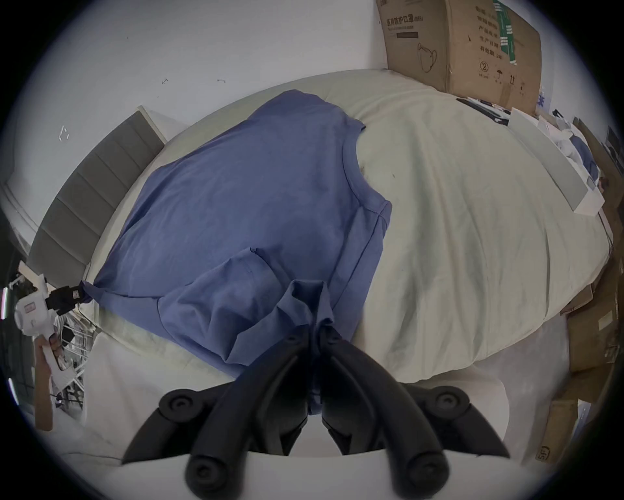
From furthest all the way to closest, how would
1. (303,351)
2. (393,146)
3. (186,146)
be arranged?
(186,146) > (393,146) > (303,351)

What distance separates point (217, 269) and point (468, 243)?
9.62 inches

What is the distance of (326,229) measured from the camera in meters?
0.17

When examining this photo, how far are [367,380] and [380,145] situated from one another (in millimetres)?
259

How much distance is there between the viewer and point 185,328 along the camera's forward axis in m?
0.16

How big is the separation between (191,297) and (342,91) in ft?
1.92

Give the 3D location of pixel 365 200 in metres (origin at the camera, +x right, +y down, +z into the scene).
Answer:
(0.053, -0.049, 0.175)

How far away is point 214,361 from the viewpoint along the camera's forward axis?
0.478 ft

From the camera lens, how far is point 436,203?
0.500 feet

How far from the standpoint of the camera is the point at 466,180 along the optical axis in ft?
0.52

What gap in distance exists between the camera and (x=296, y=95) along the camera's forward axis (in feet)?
1.10

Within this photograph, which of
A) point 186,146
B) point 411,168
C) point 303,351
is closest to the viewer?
point 303,351

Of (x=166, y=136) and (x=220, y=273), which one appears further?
(x=166, y=136)

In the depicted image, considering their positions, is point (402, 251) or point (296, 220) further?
point (296, 220)

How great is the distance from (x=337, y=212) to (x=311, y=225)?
2.9cm

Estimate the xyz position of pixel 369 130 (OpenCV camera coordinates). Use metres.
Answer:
(0.089, -0.186, 0.240)

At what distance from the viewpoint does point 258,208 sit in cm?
21.0

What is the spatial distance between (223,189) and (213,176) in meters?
0.06

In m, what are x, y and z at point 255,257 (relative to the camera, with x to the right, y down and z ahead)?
(-0.054, 0.007, 0.173)

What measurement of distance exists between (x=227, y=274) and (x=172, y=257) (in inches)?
4.98

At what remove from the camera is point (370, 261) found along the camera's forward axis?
14.7cm

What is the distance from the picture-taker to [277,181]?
0.733ft

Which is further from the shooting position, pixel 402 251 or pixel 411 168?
pixel 411 168
